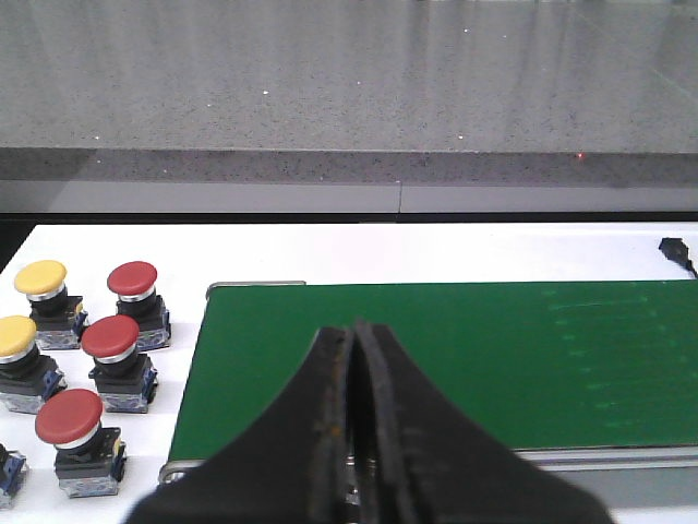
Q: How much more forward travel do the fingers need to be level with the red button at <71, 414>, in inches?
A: 7.1 inches
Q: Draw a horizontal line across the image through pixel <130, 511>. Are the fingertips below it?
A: no
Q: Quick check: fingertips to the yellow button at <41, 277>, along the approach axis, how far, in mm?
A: 300 millimeters
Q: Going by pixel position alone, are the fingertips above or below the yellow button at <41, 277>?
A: below
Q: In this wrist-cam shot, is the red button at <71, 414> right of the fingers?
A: no
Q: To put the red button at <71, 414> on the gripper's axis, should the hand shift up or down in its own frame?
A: down
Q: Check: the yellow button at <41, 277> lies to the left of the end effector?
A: yes
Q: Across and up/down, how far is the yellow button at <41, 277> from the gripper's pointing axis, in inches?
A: left: 9.5 inches; down: 4.2 inches
